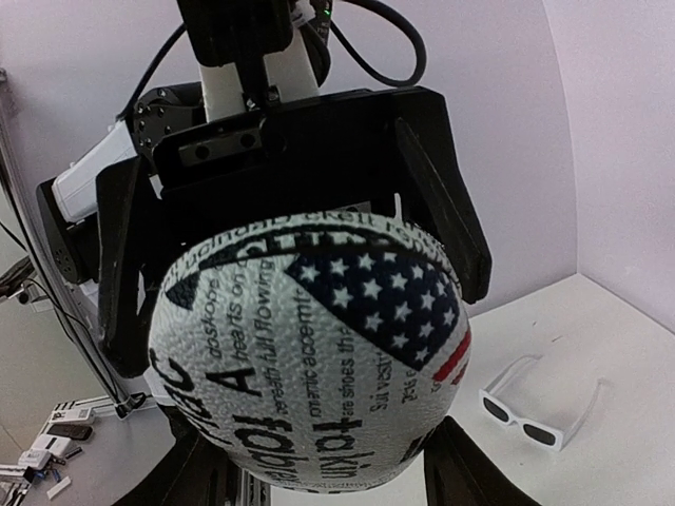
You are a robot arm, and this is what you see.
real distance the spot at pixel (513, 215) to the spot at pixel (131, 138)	65 centimetres
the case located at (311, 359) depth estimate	5 centimetres
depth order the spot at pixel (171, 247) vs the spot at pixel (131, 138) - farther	the spot at pixel (131, 138)
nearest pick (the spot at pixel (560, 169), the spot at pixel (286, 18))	the spot at pixel (286, 18)
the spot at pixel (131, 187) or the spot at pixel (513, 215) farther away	the spot at pixel (513, 215)
